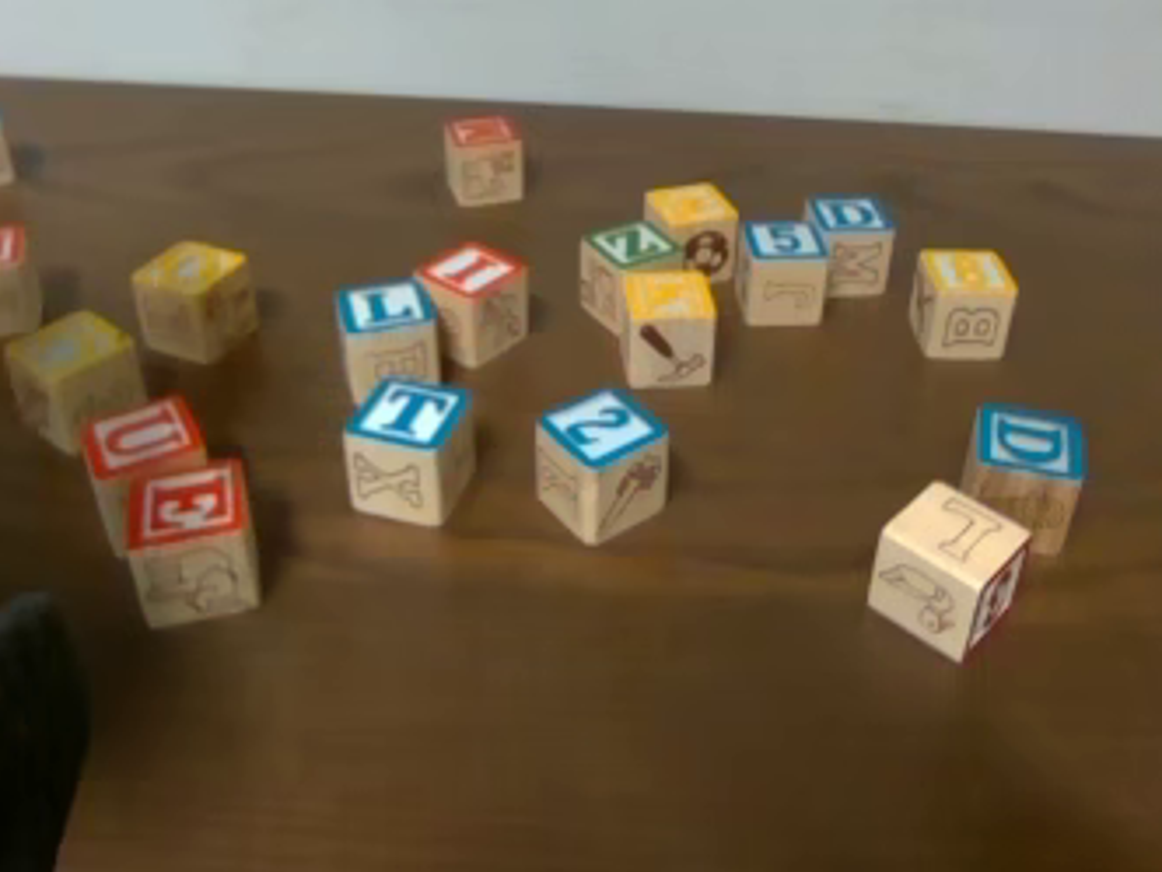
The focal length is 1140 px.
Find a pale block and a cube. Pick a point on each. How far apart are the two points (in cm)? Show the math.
Pale block: pixel (75, 365), depth ≈ 35.5 cm
Cube: pixel (411, 436), depth ≈ 33.2 cm
Difference across the image ≈ 11.2 cm
Depth difference = 35.5 - 33.2 = 2.3 cm
Straight-line distance = √(difference across the image² + depth difference²) = √(11.2² + 2.3²) = 11.4 cm
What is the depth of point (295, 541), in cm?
33.7
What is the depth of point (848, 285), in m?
0.458
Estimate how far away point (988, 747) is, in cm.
28.4
